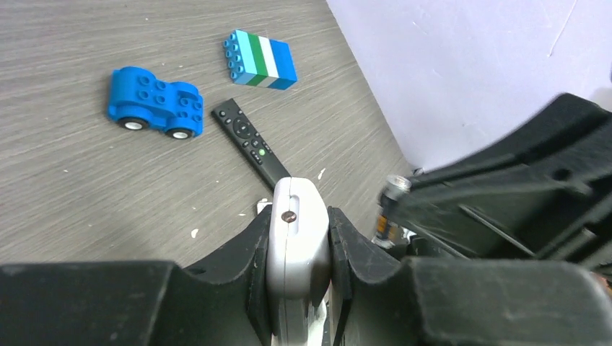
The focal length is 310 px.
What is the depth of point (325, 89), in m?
0.581
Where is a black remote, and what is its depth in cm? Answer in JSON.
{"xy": [250, 140], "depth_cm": 41.1}
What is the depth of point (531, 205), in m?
0.158
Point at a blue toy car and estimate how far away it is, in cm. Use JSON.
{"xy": [154, 103], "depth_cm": 31.0}
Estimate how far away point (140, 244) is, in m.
0.302
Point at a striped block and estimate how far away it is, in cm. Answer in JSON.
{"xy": [261, 60], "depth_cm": 43.8}
